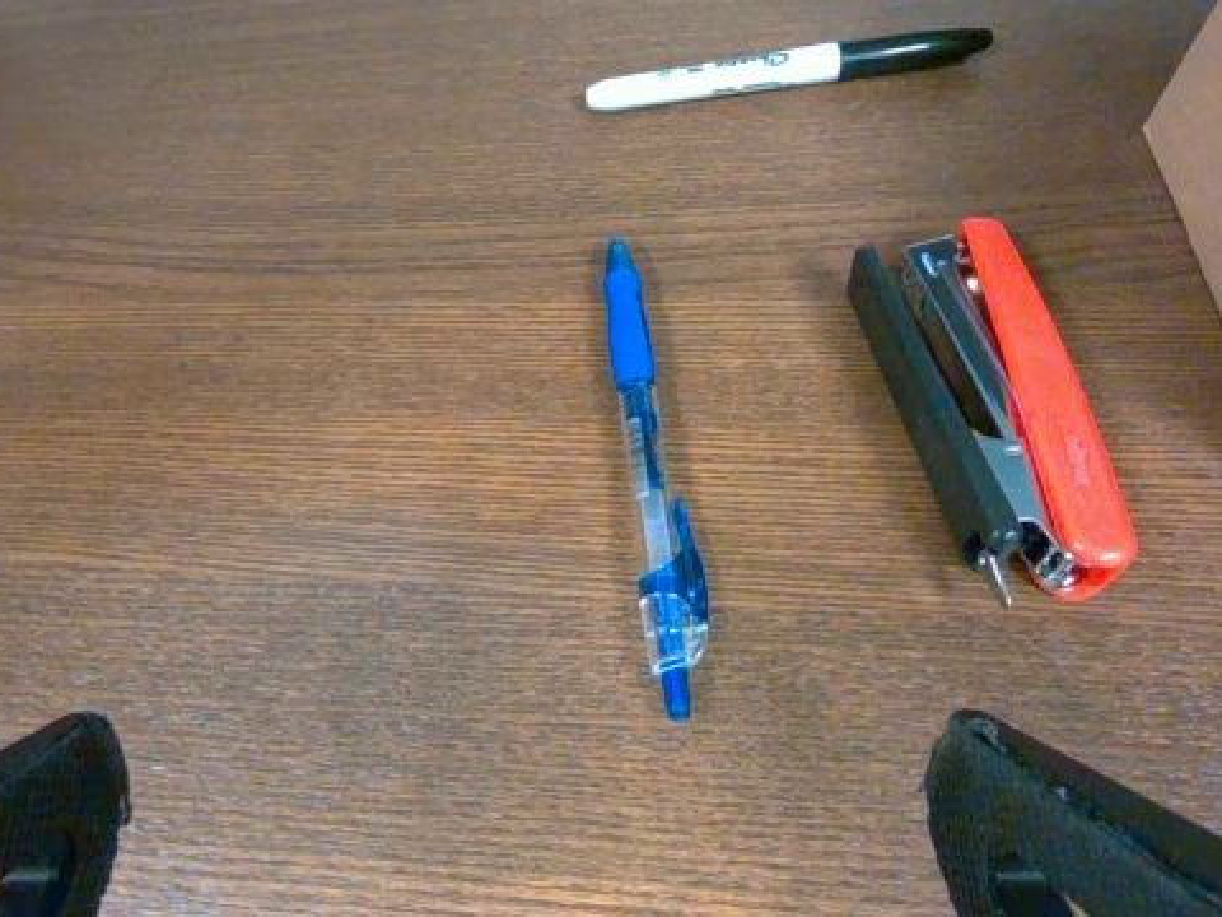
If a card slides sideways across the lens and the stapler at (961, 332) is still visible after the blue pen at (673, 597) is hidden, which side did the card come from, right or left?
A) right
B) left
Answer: B) left
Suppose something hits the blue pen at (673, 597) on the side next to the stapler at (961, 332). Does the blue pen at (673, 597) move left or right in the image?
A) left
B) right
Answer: A) left
